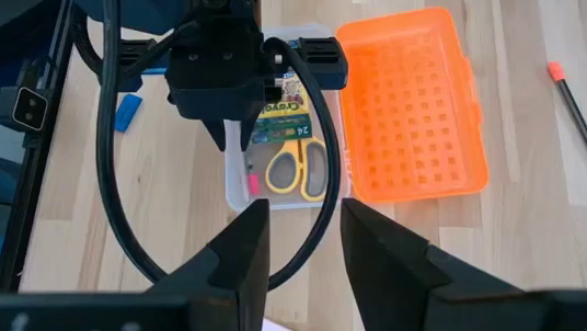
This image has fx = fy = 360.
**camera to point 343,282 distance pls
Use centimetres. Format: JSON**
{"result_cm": 38.8}

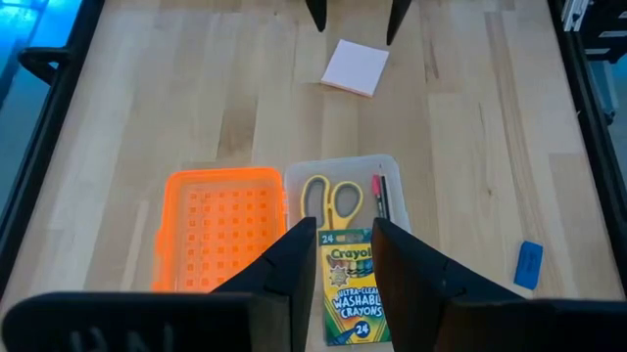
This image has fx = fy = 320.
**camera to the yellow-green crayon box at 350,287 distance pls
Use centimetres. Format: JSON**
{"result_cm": 31.8}

